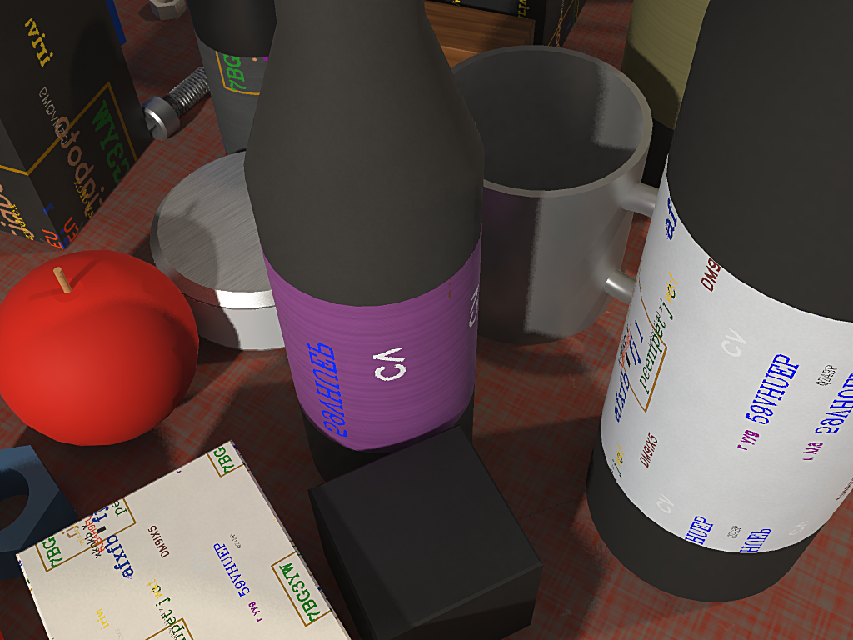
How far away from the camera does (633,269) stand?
38.5cm

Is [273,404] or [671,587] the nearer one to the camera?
[671,587]

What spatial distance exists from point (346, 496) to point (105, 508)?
67mm

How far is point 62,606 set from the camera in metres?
0.238

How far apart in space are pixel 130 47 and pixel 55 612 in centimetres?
33.5

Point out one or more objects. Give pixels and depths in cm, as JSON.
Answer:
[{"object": "bolt", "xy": [174, 105], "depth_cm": 43.5}]

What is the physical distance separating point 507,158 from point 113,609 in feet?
0.776

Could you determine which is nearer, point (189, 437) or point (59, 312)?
point (59, 312)

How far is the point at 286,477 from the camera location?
1.080ft

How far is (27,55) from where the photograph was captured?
0.344m

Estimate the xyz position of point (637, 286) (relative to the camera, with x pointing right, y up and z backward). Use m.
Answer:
(0.054, 0.009, -0.237)

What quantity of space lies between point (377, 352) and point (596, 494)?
0.105 meters

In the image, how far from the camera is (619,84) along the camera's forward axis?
335mm

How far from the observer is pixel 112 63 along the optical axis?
0.393 meters

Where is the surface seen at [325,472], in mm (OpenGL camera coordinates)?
(-35, -53, -320)

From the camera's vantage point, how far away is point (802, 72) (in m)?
0.154

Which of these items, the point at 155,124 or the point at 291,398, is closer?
the point at 291,398

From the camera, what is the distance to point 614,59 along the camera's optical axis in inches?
18.51
